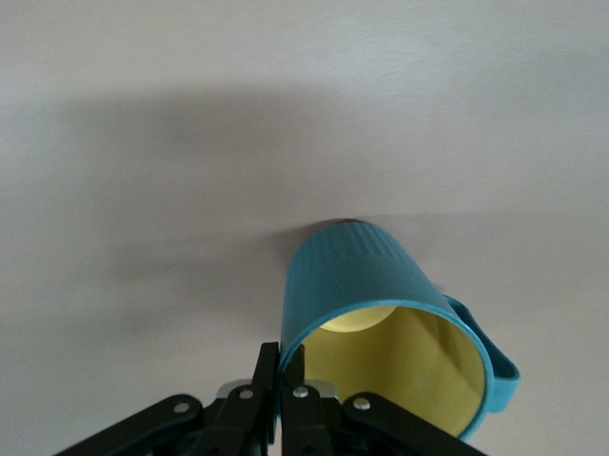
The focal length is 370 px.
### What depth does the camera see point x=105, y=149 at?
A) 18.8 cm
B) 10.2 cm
A

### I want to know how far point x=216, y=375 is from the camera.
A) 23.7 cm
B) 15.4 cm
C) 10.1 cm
A

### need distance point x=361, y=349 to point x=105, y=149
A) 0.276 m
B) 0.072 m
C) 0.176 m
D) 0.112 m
C

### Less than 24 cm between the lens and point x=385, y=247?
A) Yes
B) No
A

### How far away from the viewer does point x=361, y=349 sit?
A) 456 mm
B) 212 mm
B

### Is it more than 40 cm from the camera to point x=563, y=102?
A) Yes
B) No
B

